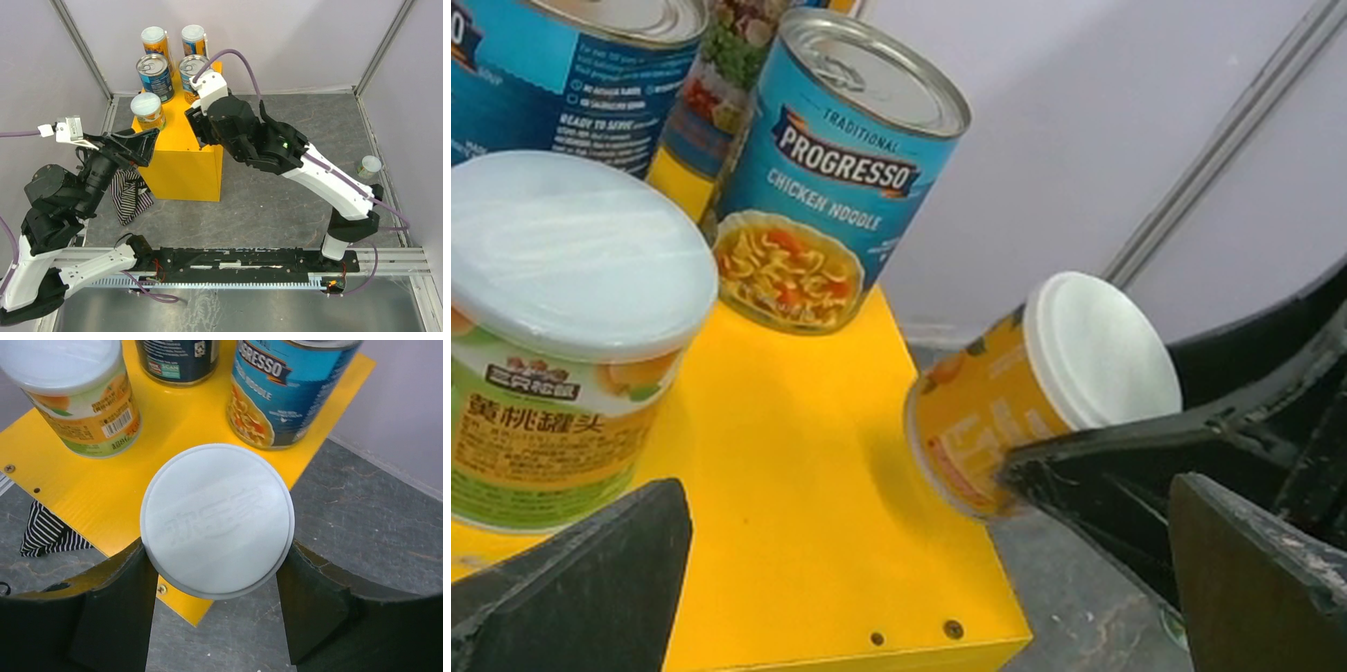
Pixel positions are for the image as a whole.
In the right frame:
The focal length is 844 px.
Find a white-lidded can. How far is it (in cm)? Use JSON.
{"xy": [562, 334], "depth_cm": 19.9}
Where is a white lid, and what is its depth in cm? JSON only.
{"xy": [1108, 350], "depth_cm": 27.1}
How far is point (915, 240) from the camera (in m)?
0.928
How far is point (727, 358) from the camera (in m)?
0.345
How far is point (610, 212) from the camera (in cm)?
23.1
